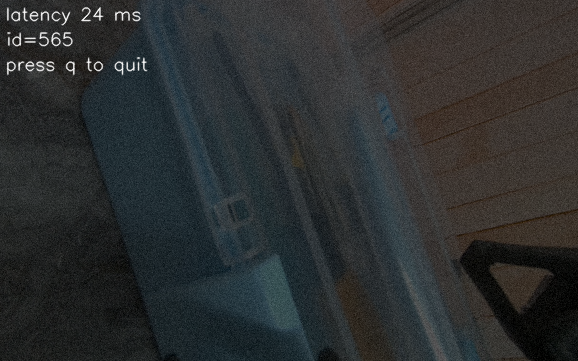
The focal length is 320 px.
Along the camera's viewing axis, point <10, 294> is 0.108 metres out.
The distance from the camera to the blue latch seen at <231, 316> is 0.106 metres.
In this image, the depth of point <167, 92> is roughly 0.113 metres.
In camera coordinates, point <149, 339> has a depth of 0.150 metres.
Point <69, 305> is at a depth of 0.124 metres.
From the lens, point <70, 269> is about 0.128 metres away.
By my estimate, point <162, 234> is 0.133 metres from the camera.
